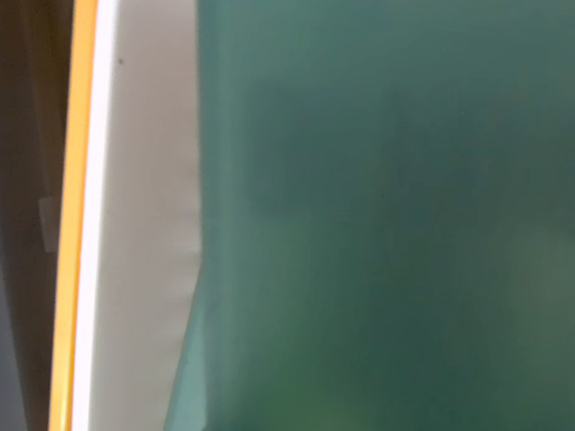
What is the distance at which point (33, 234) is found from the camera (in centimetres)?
16.9

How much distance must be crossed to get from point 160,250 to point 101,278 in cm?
2.0

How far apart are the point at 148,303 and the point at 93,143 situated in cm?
5.1

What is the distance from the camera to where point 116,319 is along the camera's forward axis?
0.464 ft

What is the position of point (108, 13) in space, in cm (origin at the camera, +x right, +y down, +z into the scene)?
(-4.0, -4.5, 11.9)

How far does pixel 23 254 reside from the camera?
0.17m

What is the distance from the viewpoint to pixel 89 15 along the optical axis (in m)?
0.12

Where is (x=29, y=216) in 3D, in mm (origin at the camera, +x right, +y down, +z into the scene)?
(-82, 1, 168)

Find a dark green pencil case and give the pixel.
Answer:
(394,192)

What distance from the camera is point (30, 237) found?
0.553 feet

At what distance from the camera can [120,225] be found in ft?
0.44

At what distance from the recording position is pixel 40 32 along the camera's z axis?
6.82 inches

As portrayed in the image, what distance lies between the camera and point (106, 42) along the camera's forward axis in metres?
0.12

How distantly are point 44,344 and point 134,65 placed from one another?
0.328 feet

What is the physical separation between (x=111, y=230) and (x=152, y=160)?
22mm
